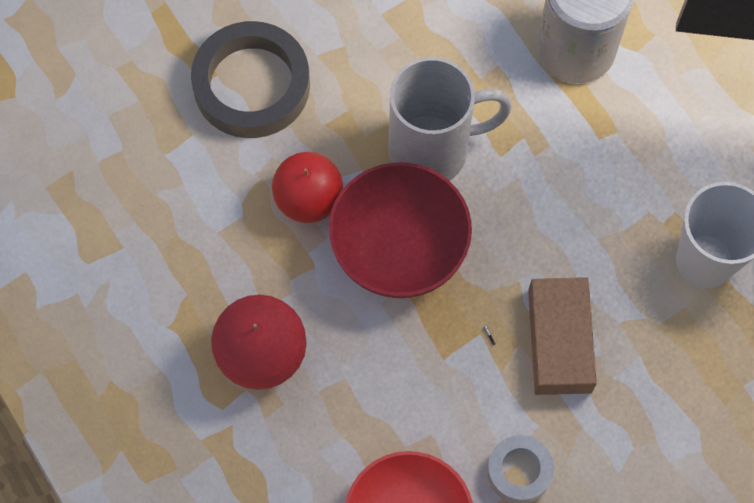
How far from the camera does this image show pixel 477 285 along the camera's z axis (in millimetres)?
1318

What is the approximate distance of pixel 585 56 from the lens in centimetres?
133.1

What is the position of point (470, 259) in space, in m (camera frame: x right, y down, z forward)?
(0.082, 0.007, 1.326)

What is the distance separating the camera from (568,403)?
1281mm

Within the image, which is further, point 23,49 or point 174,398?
point 23,49

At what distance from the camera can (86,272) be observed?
1321 millimetres

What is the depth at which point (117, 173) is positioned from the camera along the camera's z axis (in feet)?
4.441

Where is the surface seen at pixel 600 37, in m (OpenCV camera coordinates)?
(0.193, -0.185, 1.300)

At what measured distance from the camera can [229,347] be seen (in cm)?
122.8

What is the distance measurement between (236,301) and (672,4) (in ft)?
1.662

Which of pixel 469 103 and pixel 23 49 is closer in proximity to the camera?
pixel 469 103

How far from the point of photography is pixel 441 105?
1.344m

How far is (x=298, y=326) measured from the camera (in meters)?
1.245

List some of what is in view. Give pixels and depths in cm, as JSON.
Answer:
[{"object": "mug", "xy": [437, 108], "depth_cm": 135.2}, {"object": "bowl", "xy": [400, 229], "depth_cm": 133.1}]

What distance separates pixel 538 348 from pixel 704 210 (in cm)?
18.6

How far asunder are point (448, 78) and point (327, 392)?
0.943 ft

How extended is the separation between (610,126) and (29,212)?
0.529 meters
